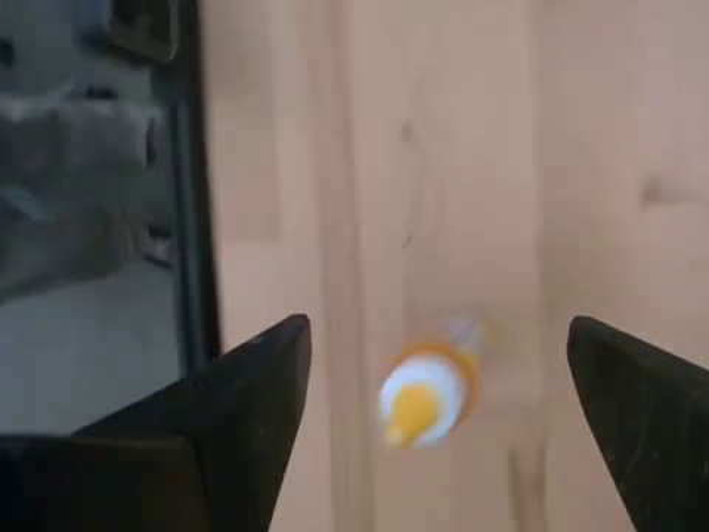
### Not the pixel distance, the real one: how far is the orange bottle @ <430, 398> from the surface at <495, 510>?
13.4 cm.

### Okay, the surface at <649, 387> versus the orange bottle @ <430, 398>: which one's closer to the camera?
The surface at <649, 387>.

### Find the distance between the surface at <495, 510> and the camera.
24.4 cm.

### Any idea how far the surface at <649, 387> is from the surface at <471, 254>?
16.6 cm.

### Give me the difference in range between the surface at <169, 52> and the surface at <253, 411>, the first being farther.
20.5 cm.

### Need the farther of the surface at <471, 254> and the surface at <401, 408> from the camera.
The surface at <471, 254>.

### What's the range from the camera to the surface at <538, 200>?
22.5 cm.

